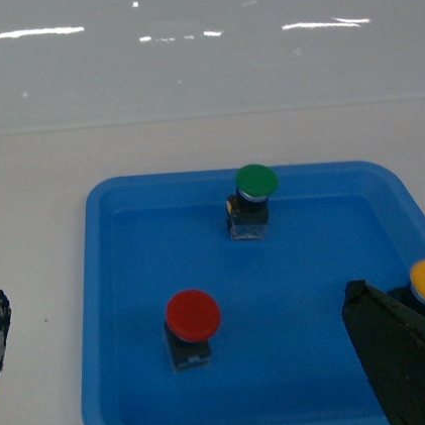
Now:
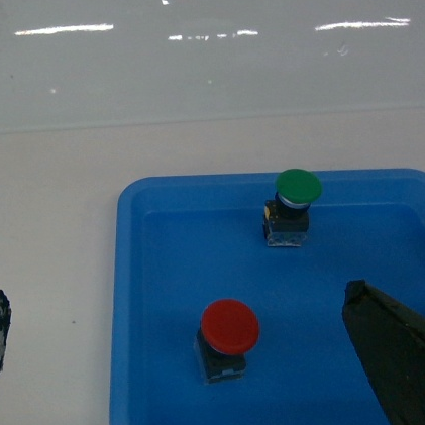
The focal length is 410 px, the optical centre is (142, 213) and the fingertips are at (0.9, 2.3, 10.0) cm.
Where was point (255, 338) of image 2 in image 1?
[217, 325]
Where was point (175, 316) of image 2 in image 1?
[144, 309]
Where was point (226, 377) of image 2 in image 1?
[193, 364]
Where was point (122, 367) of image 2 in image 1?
[93, 361]
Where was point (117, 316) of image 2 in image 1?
[87, 312]
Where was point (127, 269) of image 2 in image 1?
[96, 266]
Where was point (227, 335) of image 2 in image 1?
[191, 324]
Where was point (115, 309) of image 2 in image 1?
[85, 305]
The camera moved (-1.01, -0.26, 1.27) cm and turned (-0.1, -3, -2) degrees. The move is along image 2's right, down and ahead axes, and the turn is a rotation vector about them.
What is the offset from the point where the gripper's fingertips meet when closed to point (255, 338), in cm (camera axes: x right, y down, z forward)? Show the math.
Same point in image 1: (217, 325)
Lens distortion: small
With the camera's turn undone = (217, 325) rotated by (0.1, 3, 2) degrees = (235, 328)
Disparity in x = 235 - 255 = -20 px
Pixels from centre = 235 - 142 = 93 px
Depth = (focal length × move right - pixels from centre × move ahead) / disparity = (410 × (-1.01) - 93 × 1.27) / (-20) = (-414.1 - 118.11) / (-20) = -532.21 / (-20) = 26.6 cm
Right of the camera = (x - centre x) × depth / focal length = (255 - 142) × 26.6 / 410 = 7.3 cm
Down from the camera = (y - centre y) × depth / focal length = (338 - 213) × 26.6 / 410 = 8.1 cm
Offset = (right, down, depth) - fingertips = (7.3, 8.1, 26.6) - (0.9, 2.3, 10.0) = (6.4, 5.8, 16.6) cm
Between the fingers? no
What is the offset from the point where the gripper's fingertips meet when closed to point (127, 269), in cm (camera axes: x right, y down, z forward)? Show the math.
Same point in image 1: (96, 266)
Lens distortion: small
With the camera's turn undone = (96, 266) rotated by (0.1, 3, 2) degrees = (116, 264)
Disparity in x = 116 - 127 = -11 px
Pixels from centre = 116 - 142 = -26 px
Depth = (focal length × move right - pixels from centre × move ahead) / disparity = (410 × (-1.01) - (-26) × 1.27) / (-11) = (-414.1 - (-33.02)) / (-11) = -381.08 / (-11) = 34.6 cm
Right of the camera = (x - centre x) × depth / focal length = (127 - 142) × 34.6 / 410 = -1.3 cm
Down from the camera = (y - centre y) × depth / focal length = (269 - 213) × 34.6 / 410 = 4.7 cm
Offset = (right, down, depth) - fingertips = (-1.3, 4.7, 34.6) - (0.9, 2.3, 10.0) = (-2.2, 2.4, 24.6) cm
Between the fingers? no
